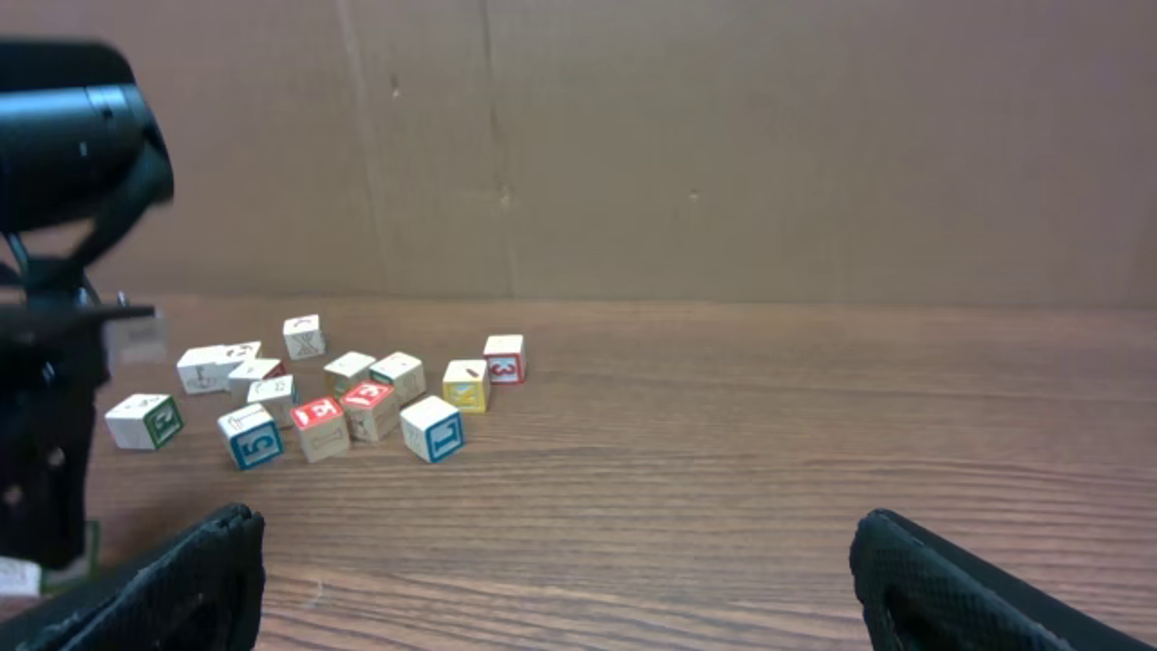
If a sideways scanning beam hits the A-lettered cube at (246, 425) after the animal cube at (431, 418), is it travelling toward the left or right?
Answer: left
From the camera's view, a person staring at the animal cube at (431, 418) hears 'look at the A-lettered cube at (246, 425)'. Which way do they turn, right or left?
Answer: left
